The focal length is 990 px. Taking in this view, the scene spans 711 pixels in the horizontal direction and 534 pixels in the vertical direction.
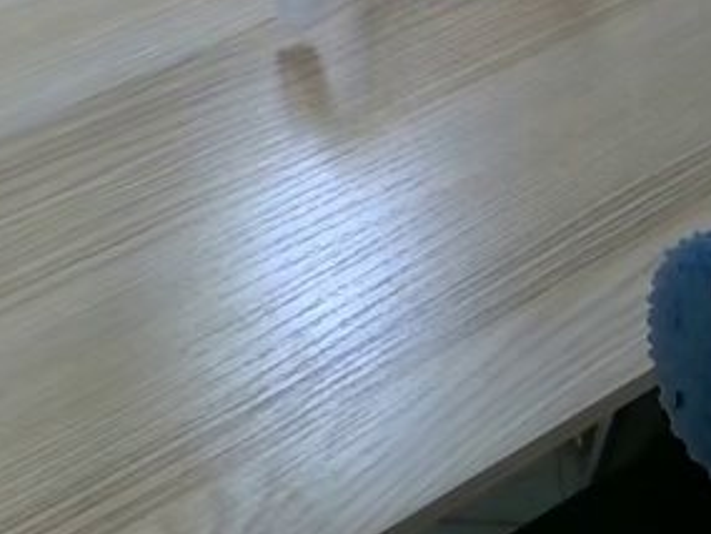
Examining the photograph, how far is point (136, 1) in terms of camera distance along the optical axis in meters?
0.406

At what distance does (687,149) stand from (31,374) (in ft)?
0.768

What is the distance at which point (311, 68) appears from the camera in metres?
0.382

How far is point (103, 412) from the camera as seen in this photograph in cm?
28.9

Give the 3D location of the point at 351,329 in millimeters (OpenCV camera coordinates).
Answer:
(-2, 19, 310)

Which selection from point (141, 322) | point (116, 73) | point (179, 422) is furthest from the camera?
point (116, 73)

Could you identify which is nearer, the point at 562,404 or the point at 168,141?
the point at 562,404

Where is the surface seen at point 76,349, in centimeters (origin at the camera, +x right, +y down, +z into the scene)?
(-8.8, 2.6, 30.2)

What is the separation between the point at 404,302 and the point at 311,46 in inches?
4.97

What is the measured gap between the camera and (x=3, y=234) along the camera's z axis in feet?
1.079

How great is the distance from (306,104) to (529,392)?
138 millimetres

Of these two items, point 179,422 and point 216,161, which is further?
point 216,161

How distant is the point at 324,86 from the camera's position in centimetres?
37.6

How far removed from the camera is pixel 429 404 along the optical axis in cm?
29.6

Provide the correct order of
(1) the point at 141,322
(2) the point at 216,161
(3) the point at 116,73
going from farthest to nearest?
1. (3) the point at 116,73
2. (2) the point at 216,161
3. (1) the point at 141,322

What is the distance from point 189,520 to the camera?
0.271m

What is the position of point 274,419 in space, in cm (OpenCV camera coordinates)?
(-2.4, 4.5, 29.0)

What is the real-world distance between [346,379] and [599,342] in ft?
0.251

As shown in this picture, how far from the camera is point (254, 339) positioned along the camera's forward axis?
0.307m

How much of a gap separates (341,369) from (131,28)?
0.599 feet

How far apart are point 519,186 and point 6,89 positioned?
198 millimetres

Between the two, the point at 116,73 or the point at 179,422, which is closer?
the point at 179,422

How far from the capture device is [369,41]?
39.3cm
